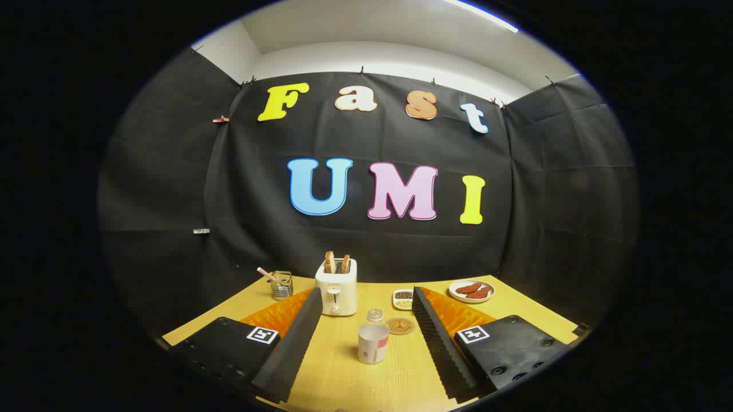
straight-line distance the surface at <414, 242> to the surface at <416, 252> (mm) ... 59
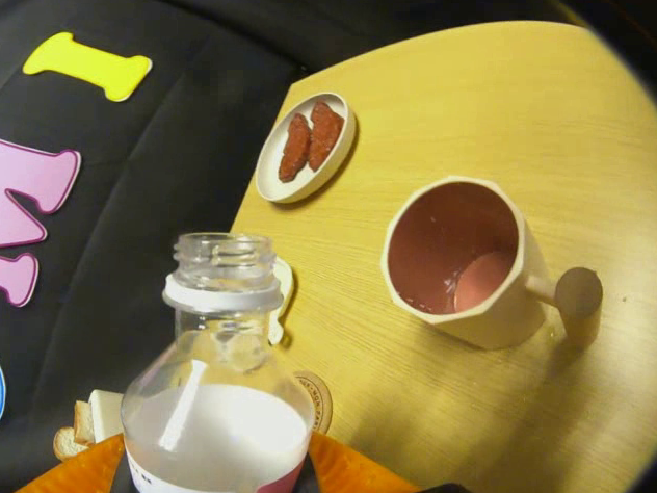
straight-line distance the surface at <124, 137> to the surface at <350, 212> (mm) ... 508
